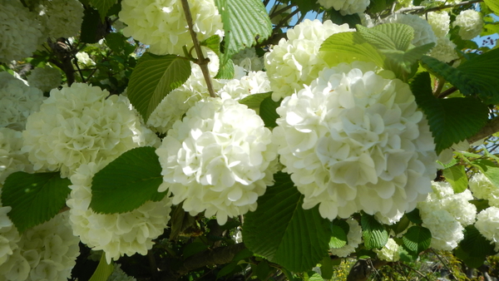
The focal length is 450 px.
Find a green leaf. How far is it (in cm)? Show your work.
Position in the image: (287, 228)
Endpoints: (263, 195), (314, 265)
Size in the image = √((314 - 263)² + (265 - 195)²) = 87 px
True size ≈ 4.8 cm
Depth = focal length · true size / size in the image = 450 · 4.8 / 87 = 24.8 cm
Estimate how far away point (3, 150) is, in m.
0.336
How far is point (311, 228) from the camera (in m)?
0.251
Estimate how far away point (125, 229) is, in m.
0.282
